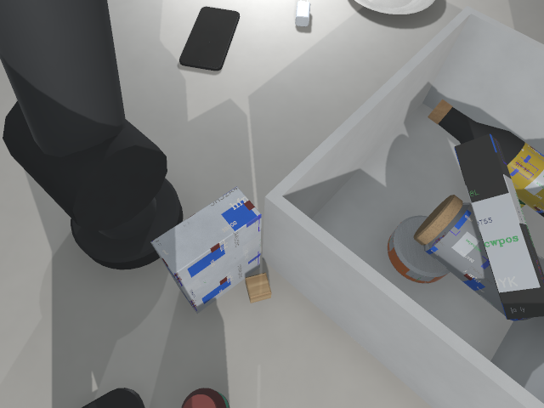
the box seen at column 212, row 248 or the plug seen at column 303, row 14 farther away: the plug
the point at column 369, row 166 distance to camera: 0.587 m
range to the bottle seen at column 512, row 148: 0.486 m
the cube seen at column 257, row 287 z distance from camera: 0.467 m
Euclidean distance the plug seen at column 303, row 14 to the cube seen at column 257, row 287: 0.530 m
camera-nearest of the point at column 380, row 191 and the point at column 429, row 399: the point at column 429, row 399
